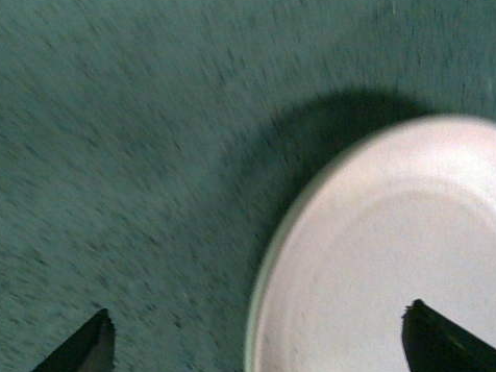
the pale round shallow plate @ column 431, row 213 side-to-side offset from the gripper axis (cm) = 11.1 to the right
